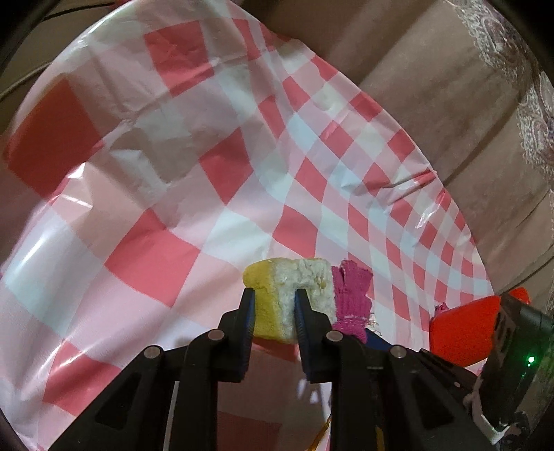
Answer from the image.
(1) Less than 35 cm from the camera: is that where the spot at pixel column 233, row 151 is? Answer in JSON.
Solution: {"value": true}
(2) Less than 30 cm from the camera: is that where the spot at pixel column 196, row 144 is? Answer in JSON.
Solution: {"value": true}
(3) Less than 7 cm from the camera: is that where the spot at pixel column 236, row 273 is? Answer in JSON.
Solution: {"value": false}
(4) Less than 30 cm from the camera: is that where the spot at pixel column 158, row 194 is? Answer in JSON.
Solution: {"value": true}
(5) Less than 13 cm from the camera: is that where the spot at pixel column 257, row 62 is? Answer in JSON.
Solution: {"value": false}
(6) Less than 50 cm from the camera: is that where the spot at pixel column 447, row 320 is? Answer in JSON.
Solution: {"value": true}
